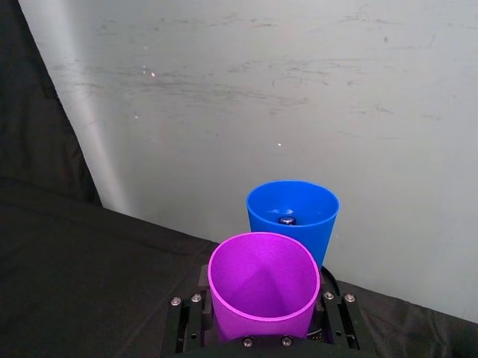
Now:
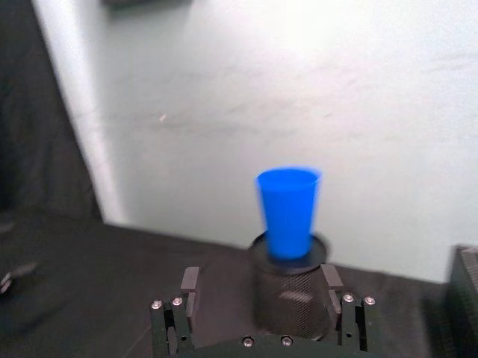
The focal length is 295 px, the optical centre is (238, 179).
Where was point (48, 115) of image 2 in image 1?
[19, 66]
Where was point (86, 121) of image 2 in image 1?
[69, 73]
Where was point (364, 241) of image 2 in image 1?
[377, 229]
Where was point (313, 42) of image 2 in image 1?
out of view
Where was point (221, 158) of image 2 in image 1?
[220, 125]
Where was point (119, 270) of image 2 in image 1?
[88, 269]
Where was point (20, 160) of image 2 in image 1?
out of view
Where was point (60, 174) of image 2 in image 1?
[41, 136]
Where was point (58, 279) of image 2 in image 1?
[18, 277]
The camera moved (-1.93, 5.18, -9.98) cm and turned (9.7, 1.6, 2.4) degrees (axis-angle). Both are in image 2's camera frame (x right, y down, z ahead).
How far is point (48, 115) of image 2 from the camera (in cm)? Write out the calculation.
In image 1: (19, 66)
Lens distortion: small
Without the rotation = (19, 66) rotated by (-9.7, -1.6, -2.4) degrees = (13, 128)
Disparity in x = 13 - 48 = -35 px
Pixels from centre = 13 - 238 = -225 px
Depth = (focal length * move right - pixels from centre * move ahead) / disparity = (295 * (-1.93) - (-225) * (-9.98)) / (-35) = (-569.35 - 2245.5) / (-35) = -2814.85 / (-35) = 80.4 cm
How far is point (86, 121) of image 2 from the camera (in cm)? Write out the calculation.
In image 1: (69, 73)
Lens distortion: small
Without the rotation = (69, 73) rotated by (-9.7, -1.6, -2.4) degrees = (62, 132)
Disparity in x = 62 - 86 = -24 px
Pixels from centre = 62 - 238 = -176 px
Depth = (focal length * move right - pixels from centre * move ahead) / disparity = (295 * (-1.93) - (-176) * (-9.98)) / (-24) = (-569.35 - 1756.48) / (-24) = -2325.83 / (-24) = 96.9 cm
